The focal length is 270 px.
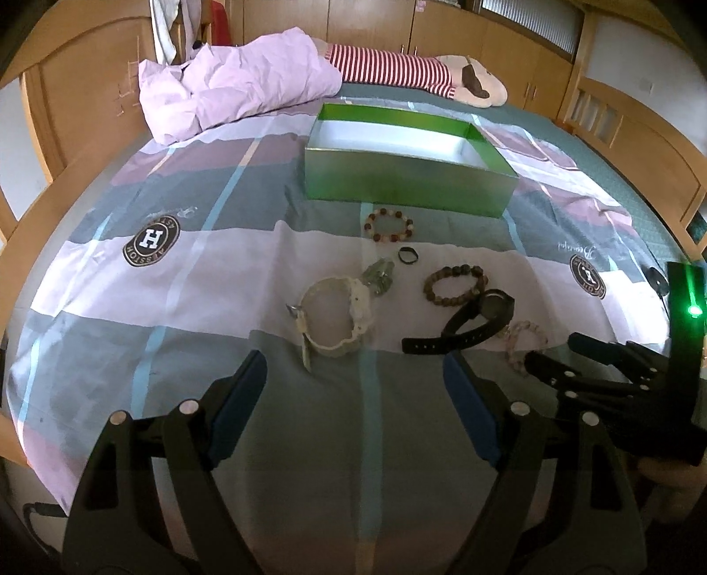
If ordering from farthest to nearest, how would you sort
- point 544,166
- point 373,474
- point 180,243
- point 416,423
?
1. point 544,166
2. point 180,243
3. point 416,423
4. point 373,474

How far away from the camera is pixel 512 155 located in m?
0.522

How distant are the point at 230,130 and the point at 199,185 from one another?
0.221 meters

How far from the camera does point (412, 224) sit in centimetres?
30.5

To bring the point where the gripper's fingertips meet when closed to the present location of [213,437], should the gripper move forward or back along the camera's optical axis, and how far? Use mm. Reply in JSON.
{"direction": "back", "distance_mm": 68}

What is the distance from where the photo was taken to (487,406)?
0.072 metres

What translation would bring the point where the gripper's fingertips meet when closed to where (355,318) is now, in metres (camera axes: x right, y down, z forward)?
(0.001, -0.008, 0.062)

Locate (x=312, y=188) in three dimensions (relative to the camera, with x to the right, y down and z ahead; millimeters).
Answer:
(-50, -110, 312)

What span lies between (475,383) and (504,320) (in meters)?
0.153

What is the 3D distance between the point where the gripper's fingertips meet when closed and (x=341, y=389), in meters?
0.072

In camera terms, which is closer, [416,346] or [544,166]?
[416,346]

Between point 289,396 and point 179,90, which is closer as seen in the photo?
point 289,396

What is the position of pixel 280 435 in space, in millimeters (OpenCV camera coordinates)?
(-50, 106, 160)

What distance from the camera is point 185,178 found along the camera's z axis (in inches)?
13.77

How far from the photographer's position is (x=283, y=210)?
30.6 cm

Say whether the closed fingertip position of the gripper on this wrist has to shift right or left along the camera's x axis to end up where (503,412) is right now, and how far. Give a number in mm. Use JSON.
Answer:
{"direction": "right", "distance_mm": 47}

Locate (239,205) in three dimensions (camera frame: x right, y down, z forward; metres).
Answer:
(-0.143, -0.095, 0.311)

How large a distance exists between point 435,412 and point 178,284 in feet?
0.844

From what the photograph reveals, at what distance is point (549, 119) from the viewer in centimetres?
112.1

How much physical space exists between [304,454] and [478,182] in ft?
1.101

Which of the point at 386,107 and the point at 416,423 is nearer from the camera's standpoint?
the point at 416,423

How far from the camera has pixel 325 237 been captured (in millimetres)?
284

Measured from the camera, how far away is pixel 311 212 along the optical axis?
30.8 centimetres

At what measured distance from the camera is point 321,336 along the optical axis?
213 millimetres

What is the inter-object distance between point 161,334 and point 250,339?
0.092 m

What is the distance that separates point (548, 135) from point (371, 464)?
4.176 feet

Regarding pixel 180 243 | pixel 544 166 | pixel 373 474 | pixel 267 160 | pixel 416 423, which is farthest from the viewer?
pixel 544 166
